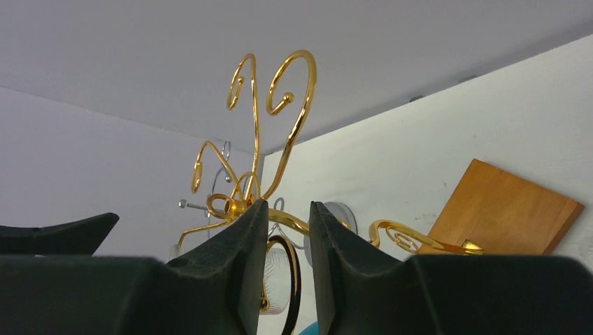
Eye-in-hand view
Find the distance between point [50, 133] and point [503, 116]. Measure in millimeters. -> around 903 millimeters
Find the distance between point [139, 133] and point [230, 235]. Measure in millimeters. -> around 824 millimeters
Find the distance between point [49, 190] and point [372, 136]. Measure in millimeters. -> around 729 millimeters
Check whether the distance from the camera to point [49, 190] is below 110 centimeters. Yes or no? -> yes
